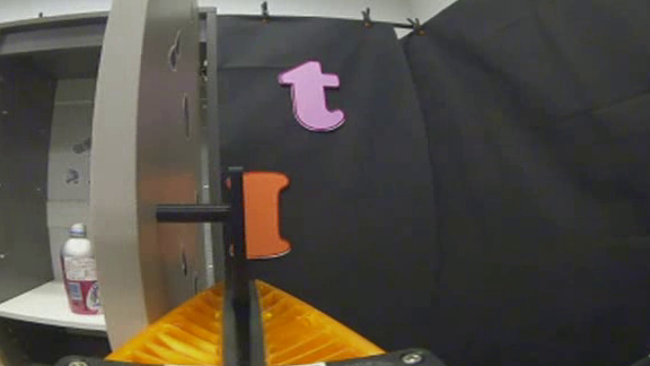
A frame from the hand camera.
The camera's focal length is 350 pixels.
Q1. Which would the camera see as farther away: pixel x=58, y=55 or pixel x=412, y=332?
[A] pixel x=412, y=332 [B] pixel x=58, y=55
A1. [A]

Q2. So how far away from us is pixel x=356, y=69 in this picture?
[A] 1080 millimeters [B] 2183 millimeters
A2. [A]

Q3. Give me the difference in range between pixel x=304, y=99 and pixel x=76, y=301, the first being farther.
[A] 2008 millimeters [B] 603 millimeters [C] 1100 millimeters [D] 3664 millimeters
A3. [B]

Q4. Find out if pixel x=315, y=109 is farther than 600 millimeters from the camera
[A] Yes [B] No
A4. [A]

